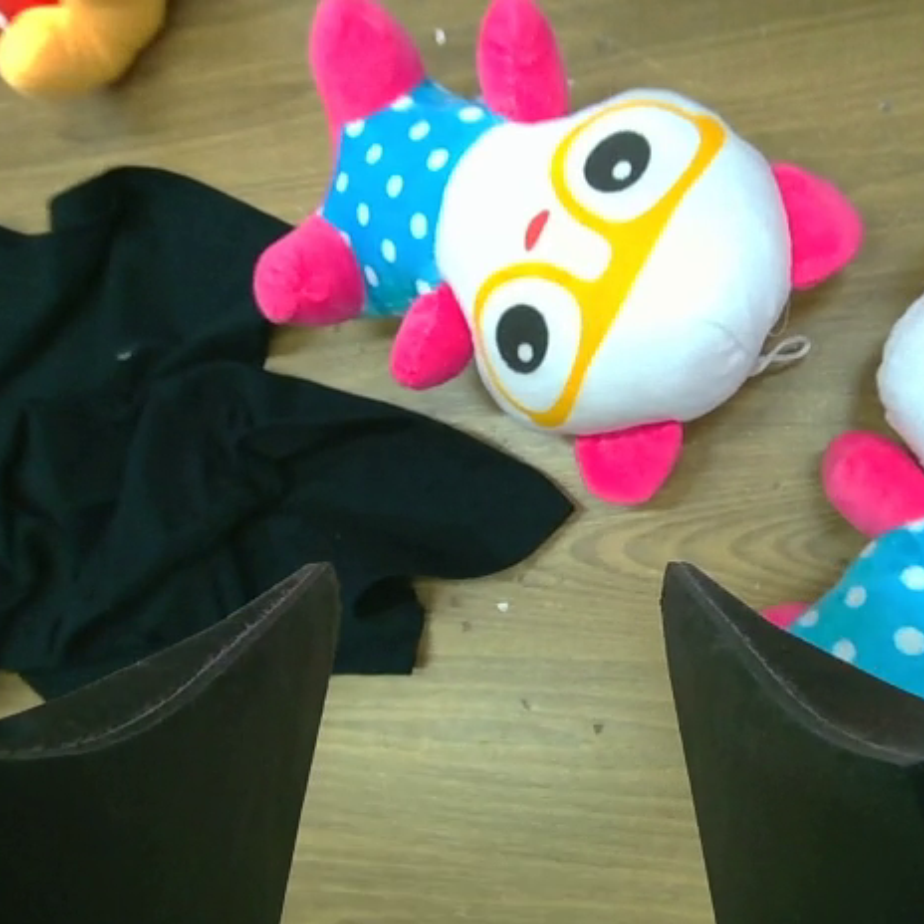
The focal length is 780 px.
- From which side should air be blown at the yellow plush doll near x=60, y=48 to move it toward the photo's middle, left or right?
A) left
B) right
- A) left
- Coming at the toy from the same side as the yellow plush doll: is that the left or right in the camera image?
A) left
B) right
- A) left
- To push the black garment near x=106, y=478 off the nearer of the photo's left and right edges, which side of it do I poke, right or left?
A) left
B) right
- B) right
